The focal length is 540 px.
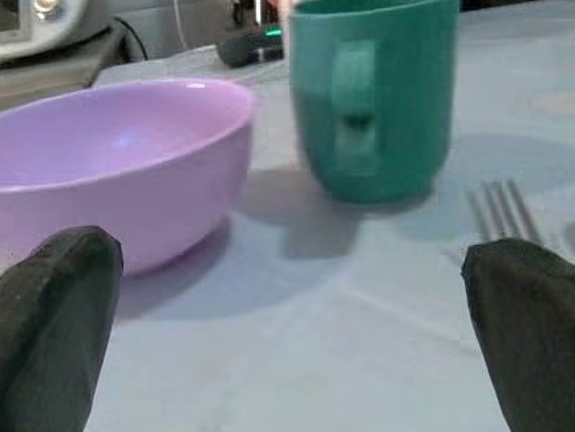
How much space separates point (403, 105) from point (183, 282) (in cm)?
12.4

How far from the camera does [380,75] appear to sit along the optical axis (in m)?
0.235

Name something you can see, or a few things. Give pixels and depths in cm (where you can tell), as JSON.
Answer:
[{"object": "fork", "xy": [506, 213], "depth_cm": 26.0}, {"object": "bowl", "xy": [93, 168]}]

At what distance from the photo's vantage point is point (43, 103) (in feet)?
0.902

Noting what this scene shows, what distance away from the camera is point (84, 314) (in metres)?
0.079

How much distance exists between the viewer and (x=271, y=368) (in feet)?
0.602

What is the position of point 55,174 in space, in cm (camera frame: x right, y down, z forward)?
(-12.2, -2.2, 27.3)

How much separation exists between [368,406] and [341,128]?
13.0 cm

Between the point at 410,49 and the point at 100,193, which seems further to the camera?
the point at 410,49

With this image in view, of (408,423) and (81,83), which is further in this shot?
(81,83)

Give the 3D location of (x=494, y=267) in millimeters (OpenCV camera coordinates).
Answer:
(35, 9, 94)

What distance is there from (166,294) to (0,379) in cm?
17.2

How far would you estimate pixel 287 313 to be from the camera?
210 millimetres

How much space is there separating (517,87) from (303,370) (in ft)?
1.112

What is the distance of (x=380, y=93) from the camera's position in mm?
240

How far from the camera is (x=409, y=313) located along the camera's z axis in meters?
0.204

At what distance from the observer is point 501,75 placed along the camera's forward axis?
1.521 ft

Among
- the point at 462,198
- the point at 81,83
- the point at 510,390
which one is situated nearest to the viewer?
the point at 510,390
